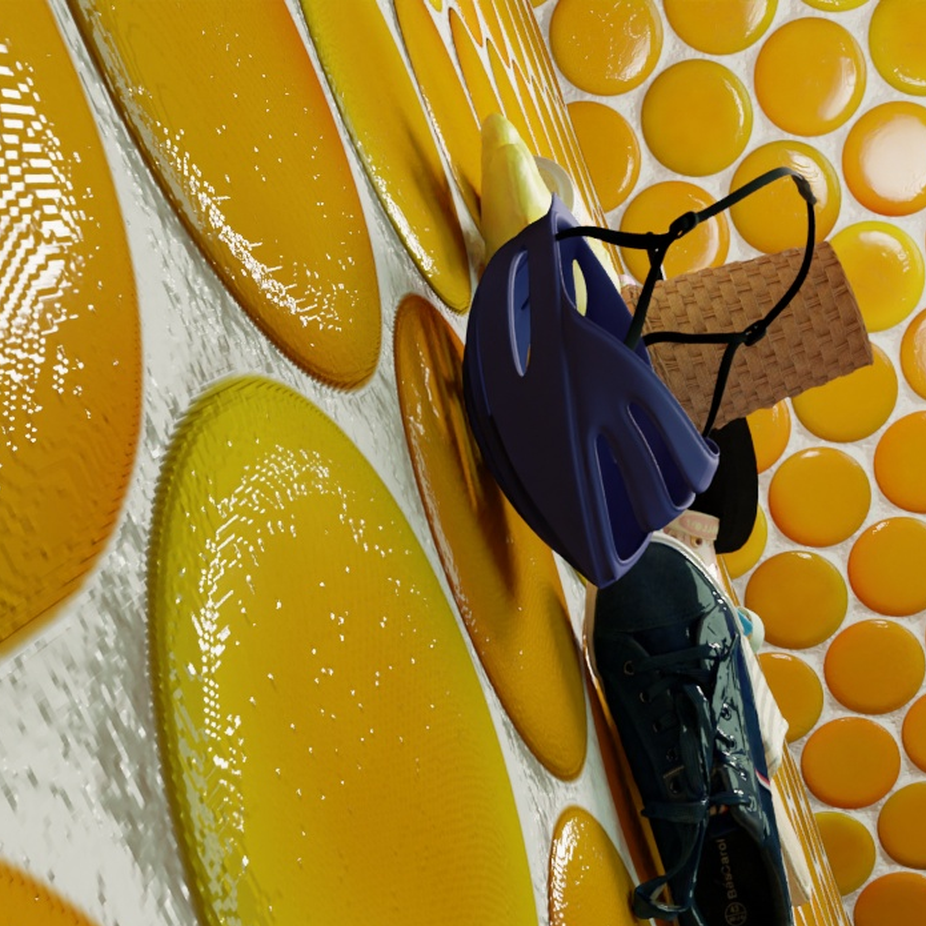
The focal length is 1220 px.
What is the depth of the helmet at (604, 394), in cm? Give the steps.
Opposite edges: (776, 168), (601, 588)
True span ≈ 25.5 cm
Span in the image = √((776 − 601)² + (588 − 168)²) = 455 px
Depth = focal length × true span / span in the image = 1220 × 25.5 / 455 = 68.4 cm
